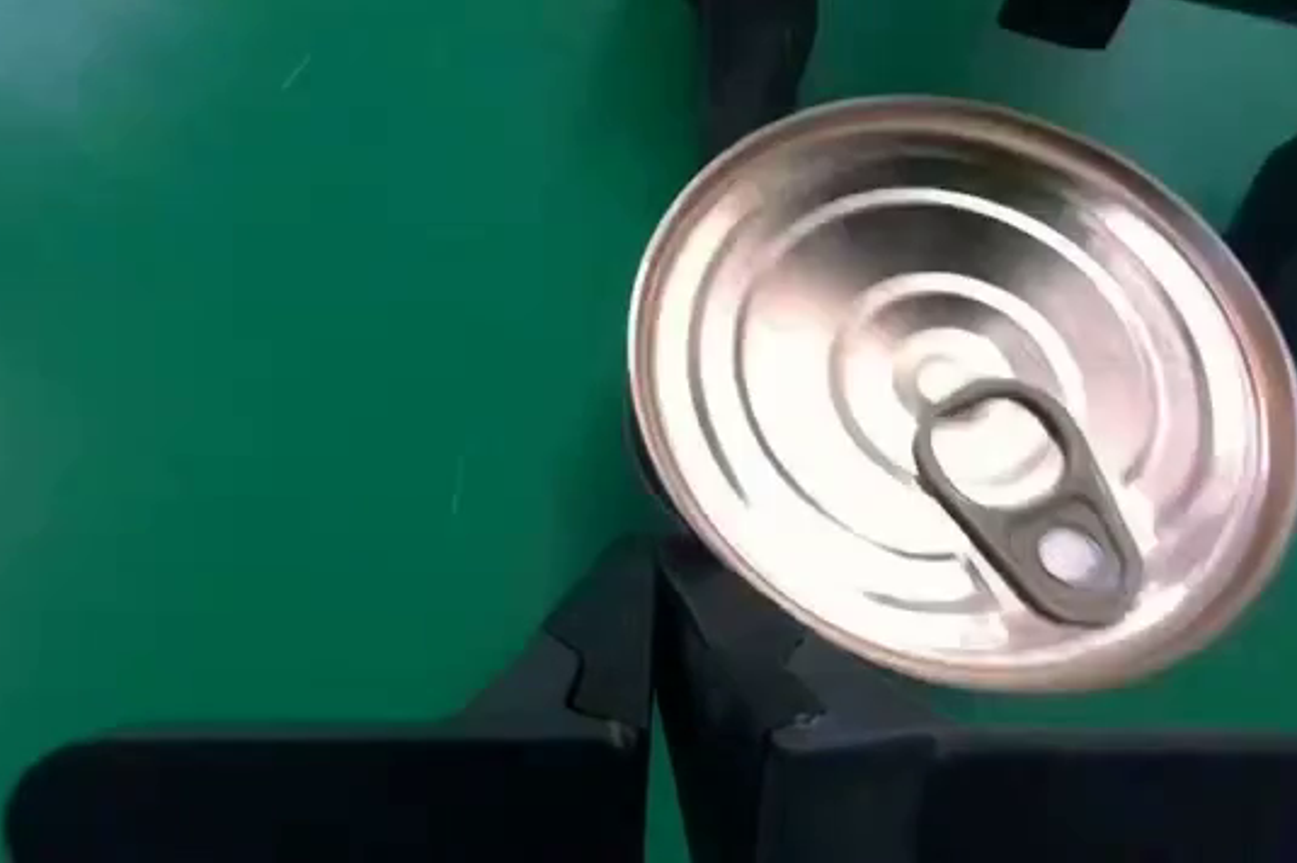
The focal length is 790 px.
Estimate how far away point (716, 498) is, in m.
0.096
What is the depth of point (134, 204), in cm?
15.6
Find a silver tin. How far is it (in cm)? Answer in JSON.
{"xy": [912, 248], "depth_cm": 11.1}
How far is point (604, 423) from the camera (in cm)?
14.5
